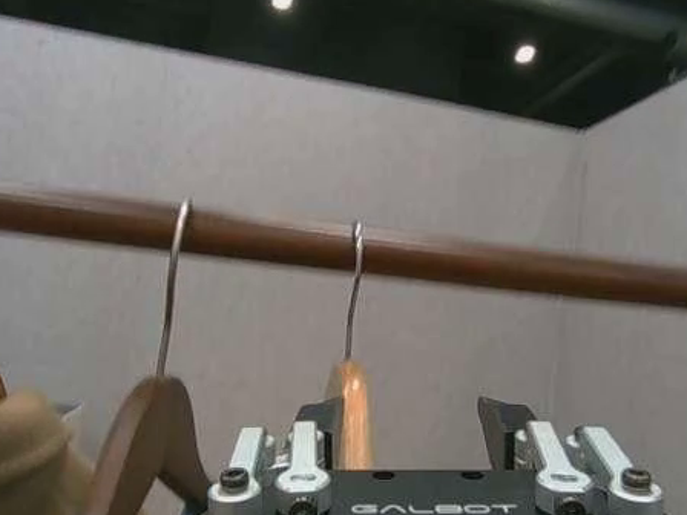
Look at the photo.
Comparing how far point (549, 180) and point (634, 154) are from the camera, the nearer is point (634, 154).
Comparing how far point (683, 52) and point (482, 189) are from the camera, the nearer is point (482, 189).
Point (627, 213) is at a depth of 1.92 meters.
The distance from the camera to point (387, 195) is 2.16 meters.
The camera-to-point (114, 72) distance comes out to 2.07 meters.
